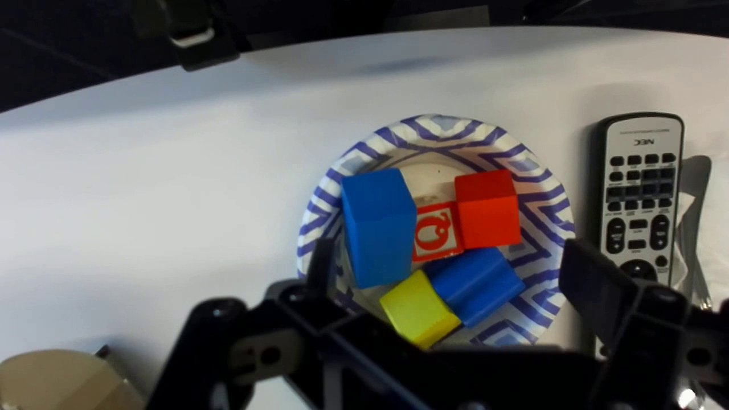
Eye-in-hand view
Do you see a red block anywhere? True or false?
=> true
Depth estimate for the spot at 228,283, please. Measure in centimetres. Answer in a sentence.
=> Its depth is about 25.3 cm.
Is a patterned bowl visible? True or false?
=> true
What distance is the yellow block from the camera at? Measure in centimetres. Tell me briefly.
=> About 23.8 cm from the camera.
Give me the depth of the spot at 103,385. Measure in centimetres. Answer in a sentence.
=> I'd estimate 21.0 cm.
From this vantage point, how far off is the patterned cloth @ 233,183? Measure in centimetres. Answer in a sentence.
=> I can't answer that: there isn't a patterned cloth in the photo.
